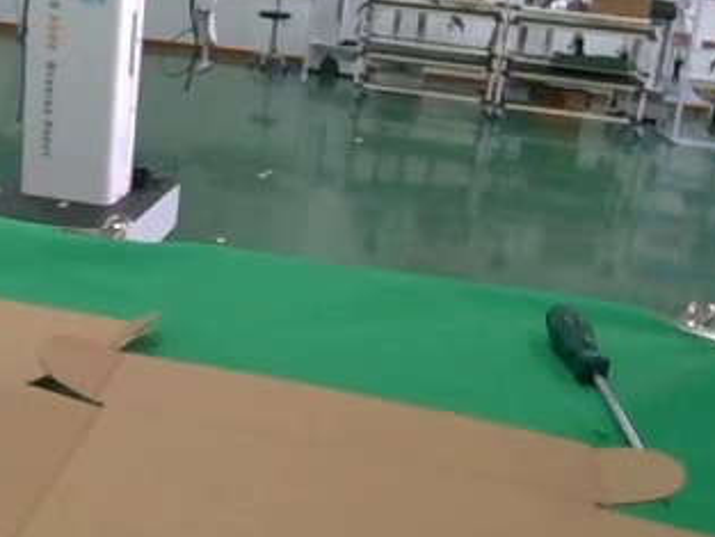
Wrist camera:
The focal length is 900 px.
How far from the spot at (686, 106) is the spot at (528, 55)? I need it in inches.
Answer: 44.3
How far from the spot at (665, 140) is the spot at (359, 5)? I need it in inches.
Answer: 86.7
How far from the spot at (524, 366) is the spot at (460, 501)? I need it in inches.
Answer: 9.6
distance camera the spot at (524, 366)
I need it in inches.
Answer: 26.5
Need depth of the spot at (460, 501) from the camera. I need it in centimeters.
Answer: 44.3
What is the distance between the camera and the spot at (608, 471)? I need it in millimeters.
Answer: 501
